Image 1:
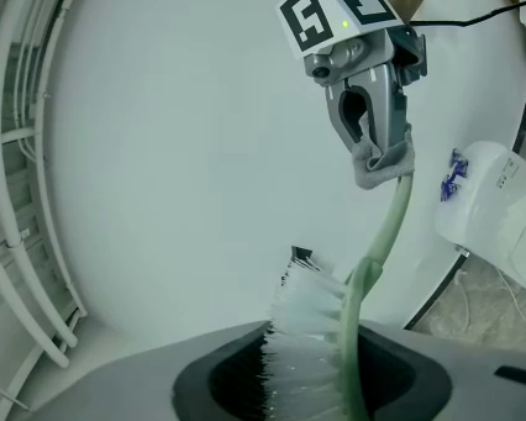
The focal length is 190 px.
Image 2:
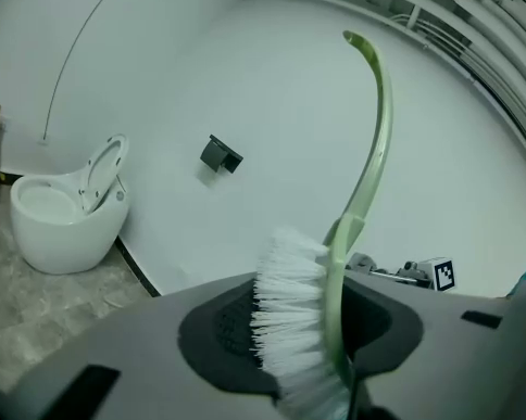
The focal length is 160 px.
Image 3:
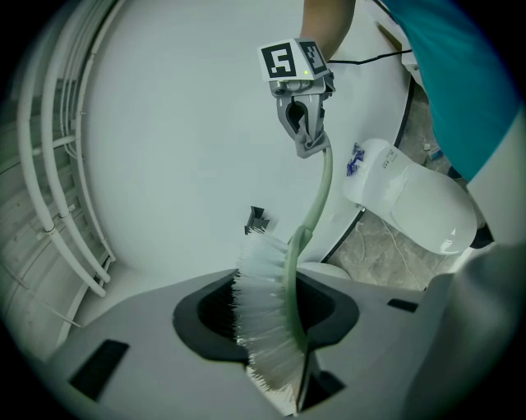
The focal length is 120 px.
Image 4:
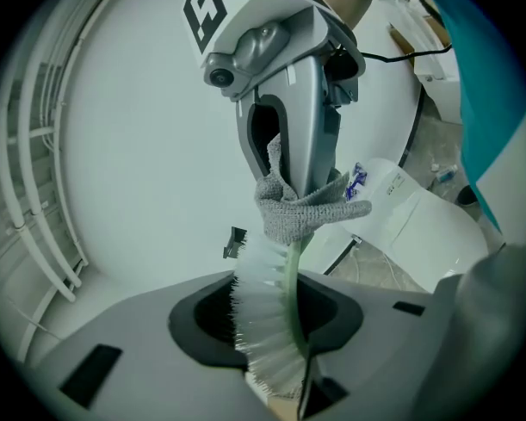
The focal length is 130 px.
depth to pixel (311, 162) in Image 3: 734 mm.
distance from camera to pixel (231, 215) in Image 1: 776 mm.
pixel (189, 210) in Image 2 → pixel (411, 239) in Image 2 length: 1183 mm.
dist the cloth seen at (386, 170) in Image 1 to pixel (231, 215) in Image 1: 676 mm.
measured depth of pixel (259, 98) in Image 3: 511 mm.
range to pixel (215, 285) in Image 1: 922 mm.
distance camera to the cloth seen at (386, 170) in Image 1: 148 mm.
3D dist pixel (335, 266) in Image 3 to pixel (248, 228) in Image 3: 974 mm.
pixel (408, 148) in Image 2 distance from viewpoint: 592 mm.
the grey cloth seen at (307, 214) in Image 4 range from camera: 75 mm.
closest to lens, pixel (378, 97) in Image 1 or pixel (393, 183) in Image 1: Pixel (378, 97) in Image 1.
